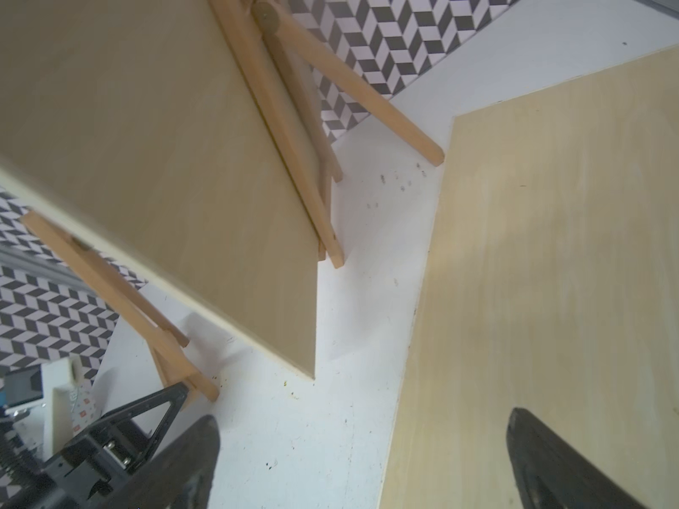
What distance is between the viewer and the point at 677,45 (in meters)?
0.251

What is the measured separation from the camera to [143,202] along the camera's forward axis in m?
0.112

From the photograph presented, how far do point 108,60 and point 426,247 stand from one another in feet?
0.864

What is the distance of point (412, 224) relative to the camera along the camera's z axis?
1.043ft

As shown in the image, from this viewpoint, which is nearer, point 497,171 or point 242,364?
point 497,171

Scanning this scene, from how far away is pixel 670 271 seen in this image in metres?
0.183

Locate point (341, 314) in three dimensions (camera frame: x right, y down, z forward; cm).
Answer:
(0.3, 6.2, 31.5)

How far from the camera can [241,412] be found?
0.329m

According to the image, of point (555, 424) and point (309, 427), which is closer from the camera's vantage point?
point (555, 424)

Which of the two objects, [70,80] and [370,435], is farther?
[370,435]

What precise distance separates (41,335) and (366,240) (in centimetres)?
78.9

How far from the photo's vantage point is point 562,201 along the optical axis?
240 mm

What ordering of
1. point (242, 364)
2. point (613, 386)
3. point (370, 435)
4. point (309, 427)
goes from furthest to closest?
1. point (242, 364)
2. point (309, 427)
3. point (370, 435)
4. point (613, 386)

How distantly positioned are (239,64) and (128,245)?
0.171 m

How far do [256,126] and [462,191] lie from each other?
0.209 meters

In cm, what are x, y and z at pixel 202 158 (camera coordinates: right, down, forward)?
(-7.3, -4.7, 15.4)

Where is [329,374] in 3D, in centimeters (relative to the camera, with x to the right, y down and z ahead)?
(-1.0, 11.5, 28.9)

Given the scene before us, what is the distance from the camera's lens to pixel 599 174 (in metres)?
0.234

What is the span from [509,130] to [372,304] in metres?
0.224

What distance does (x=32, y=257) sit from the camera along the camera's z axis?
66.8 centimetres

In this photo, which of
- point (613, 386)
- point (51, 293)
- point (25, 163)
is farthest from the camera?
point (51, 293)

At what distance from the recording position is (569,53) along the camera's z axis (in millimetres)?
310

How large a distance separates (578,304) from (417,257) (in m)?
0.131
